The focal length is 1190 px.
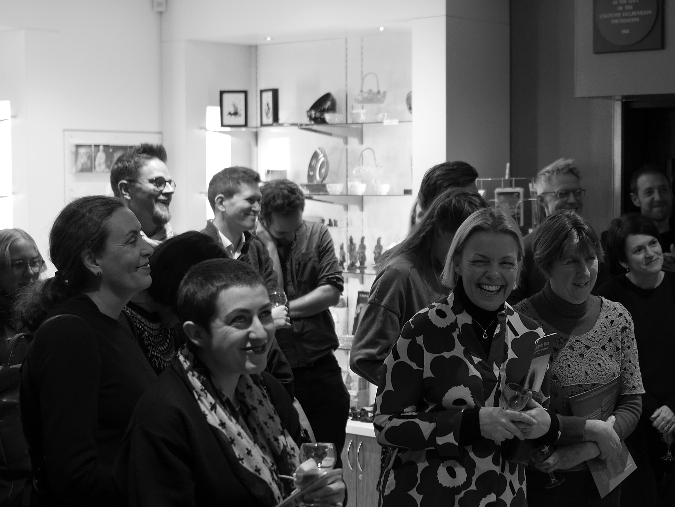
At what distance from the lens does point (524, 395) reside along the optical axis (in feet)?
9.68

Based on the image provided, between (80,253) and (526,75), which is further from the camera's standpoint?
(526,75)

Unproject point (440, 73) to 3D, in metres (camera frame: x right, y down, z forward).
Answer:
(0.61, -1.07, 7.05)

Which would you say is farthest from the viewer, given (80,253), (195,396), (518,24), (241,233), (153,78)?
(153,78)

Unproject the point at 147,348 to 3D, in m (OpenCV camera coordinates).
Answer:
(-0.47, 0.24, 3.02)

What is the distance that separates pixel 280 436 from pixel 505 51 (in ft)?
17.4

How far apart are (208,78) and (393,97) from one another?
146 centimetres

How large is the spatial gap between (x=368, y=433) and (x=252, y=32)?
3189 millimetres

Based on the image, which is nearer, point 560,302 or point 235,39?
point 560,302

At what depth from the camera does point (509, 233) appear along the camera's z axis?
3.13 m

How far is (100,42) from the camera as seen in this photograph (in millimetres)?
8408

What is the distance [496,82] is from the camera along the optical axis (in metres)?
7.34

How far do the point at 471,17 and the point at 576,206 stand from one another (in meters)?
1.52

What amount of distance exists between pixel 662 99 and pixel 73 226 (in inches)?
166

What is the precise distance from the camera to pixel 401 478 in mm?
3007

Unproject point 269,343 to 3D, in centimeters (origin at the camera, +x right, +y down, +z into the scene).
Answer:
(-14, 18, 247)

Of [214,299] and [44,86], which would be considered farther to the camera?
[44,86]

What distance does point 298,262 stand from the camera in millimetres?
5427

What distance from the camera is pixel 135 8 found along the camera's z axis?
8.56 metres

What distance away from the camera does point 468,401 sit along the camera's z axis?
2983 mm

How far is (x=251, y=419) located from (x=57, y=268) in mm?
852

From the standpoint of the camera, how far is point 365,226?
8.04m

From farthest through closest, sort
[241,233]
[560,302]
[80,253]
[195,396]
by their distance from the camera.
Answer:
[241,233]
[560,302]
[80,253]
[195,396]
